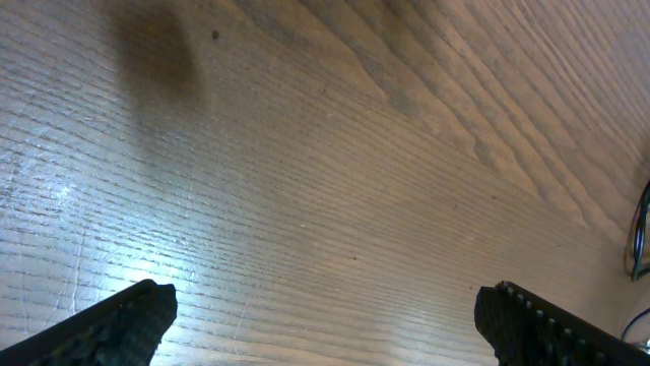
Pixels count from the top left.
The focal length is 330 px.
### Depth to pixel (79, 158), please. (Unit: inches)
I'd estimate 5.3 in.

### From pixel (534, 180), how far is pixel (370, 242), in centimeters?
15.5 cm or so.

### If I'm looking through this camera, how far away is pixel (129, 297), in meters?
Estimated at 0.080 m.

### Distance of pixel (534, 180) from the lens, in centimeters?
26.7 cm, roughly.

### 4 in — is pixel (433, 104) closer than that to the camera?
no

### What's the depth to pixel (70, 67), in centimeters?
I'd say 12.4 cm.

